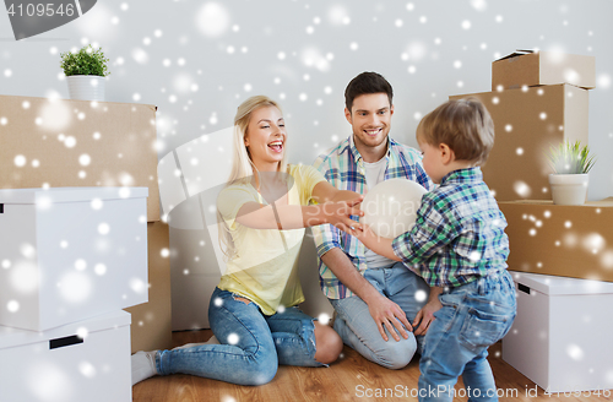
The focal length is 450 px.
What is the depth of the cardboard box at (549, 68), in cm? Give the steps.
Opposite edges: (491, 71), (595, 69)
True size: about 35.9 cm
Apparent size = sqrt((595 - 491)^2 + (71 - 69)^2) = 104 px
Depth = focal length * true size / apparent size = 450 * 35.9 / 104 = 155.3 cm
